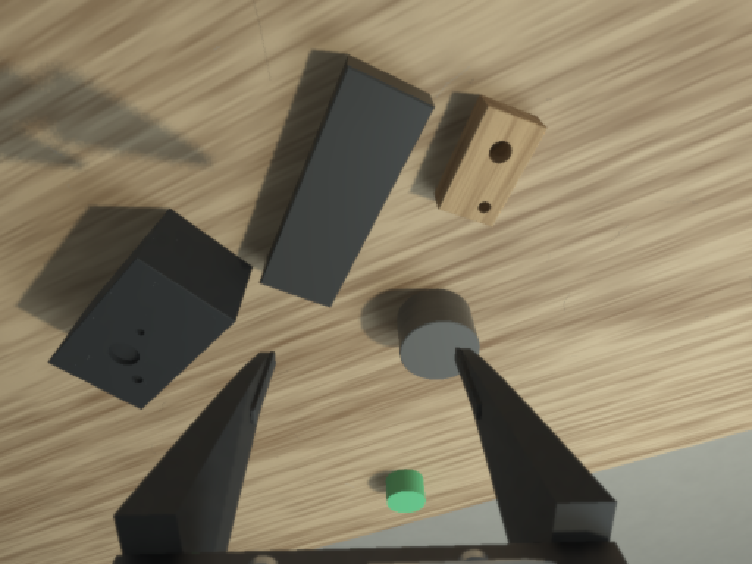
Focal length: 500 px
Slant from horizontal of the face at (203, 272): 90°
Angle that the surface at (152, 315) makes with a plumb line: 90°
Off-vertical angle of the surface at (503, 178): 90°
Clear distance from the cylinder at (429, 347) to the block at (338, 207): 5 cm
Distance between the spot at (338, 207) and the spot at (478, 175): 8 cm
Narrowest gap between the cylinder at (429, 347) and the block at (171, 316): 10 cm
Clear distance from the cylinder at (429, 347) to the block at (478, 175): 6 cm
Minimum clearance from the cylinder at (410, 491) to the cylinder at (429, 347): 15 cm
